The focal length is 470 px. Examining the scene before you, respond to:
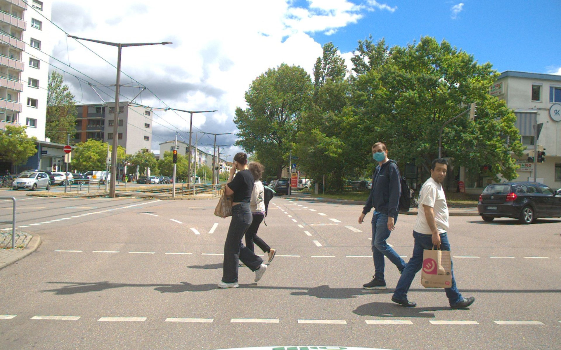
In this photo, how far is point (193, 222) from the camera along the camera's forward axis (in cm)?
1507

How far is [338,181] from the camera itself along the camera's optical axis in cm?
4890

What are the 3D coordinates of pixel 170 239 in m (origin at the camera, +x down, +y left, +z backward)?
(1.48, 2.65, -10.94)

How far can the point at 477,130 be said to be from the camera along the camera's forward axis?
109 feet

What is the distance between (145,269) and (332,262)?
317cm

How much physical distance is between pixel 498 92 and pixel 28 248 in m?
40.8

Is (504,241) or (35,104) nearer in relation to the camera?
(504,241)

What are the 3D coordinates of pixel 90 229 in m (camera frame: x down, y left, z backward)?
(1.47, 5.21, -12.60)

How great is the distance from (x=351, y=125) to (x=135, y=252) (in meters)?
35.8

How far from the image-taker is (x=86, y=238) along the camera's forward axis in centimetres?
1082

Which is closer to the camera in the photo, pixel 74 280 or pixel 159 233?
pixel 74 280

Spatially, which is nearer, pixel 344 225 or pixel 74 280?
pixel 74 280

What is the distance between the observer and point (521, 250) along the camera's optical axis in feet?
32.7

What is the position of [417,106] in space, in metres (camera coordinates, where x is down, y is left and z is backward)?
(-4.59, -9.64, -34.28)

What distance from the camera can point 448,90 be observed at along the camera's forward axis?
35857 millimetres

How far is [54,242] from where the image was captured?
10.1 meters

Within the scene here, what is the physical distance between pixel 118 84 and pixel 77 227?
19.4m

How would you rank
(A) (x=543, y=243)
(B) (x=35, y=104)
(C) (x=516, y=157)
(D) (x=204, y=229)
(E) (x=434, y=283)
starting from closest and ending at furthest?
(E) (x=434, y=283) < (A) (x=543, y=243) < (D) (x=204, y=229) < (C) (x=516, y=157) < (B) (x=35, y=104)

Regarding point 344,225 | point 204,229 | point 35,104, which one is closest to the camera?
point 204,229

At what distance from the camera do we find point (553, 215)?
16854mm

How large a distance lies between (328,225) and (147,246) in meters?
6.79

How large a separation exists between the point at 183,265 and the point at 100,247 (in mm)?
2611

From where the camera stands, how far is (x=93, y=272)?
23.9ft
